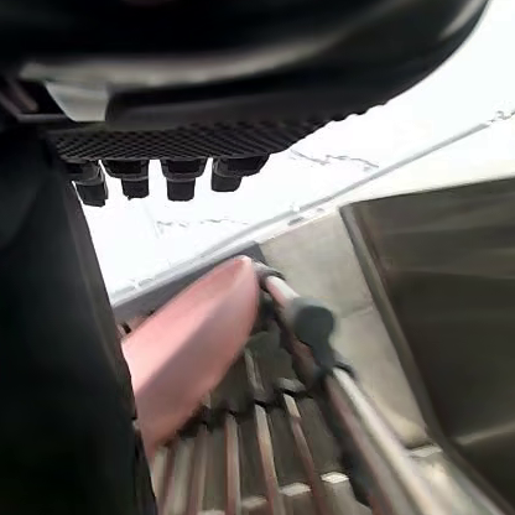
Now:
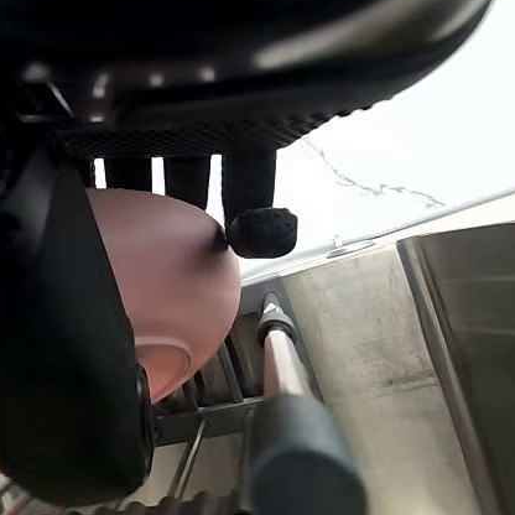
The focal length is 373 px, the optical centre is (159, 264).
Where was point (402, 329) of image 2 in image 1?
[349, 274]
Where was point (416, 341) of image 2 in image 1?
[359, 281]
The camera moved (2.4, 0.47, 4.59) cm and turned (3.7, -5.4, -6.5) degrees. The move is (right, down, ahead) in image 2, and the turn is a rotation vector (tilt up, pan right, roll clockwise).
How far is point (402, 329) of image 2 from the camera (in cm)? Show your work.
Match in image 1: (349, 274)
Lens distortion: small
Without the rotation = (349, 274) rotated by (-3.7, 5.4, 6.5) degrees = (393, 324)
Parallax in x = 393 - 402 = -9 px, too small to triangulate
Estimated depth ≈ 18.7 cm
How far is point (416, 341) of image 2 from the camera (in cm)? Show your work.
Match in image 1: (359, 281)
Lens distortion: small
Without the rotation = (359, 281) rotated by (-3.7, 5.4, 6.5) degrees = (404, 333)
Parallax in x = 404 - 416 = -12 px
Pixels from centre = 404 - 159 = 245 px
Depth = (focal length × move right - pixels from centre × move ahead) / parallax = (373 × 2.4 - 245 × 4.59) / (-12) = (895.2 - 1124.55) / (-12) = -229.35 / (-12) = 19.1 cm
